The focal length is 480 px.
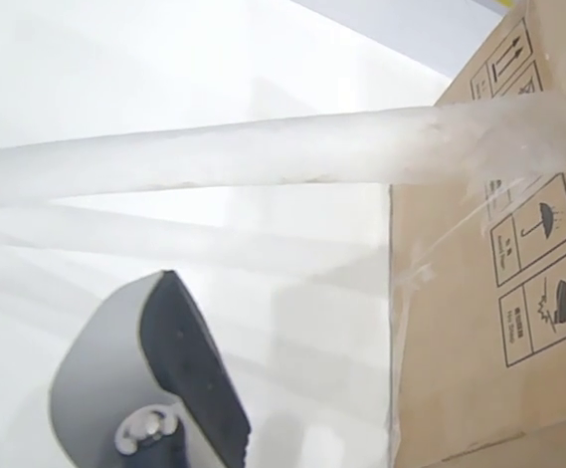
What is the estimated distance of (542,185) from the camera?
18.6 cm

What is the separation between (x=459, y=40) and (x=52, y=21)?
6.139 feet

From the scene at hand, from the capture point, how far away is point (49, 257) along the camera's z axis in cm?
26.1

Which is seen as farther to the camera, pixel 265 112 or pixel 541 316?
pixel 265 112

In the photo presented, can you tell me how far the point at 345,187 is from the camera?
34.8cm

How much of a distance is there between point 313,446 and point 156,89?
23.9 cm

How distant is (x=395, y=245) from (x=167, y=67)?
0.620ft

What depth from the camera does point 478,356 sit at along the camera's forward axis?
0.633 feet

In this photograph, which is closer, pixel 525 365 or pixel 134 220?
pixel 525 365

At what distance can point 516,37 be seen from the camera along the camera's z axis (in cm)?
24.2

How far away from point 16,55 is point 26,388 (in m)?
0.190

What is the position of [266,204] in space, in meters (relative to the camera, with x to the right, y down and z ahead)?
(-0.010, -0.018, 0.318)

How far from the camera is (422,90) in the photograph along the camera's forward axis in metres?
0.445

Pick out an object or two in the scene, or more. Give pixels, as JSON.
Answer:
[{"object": "long white tube", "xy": [176, 161]}]

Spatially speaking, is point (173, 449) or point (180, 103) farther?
point (180, 103)

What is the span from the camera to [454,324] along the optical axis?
0.720ft

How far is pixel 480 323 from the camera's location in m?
0.199

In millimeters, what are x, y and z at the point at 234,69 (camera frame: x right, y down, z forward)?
(-33, -117, 371)
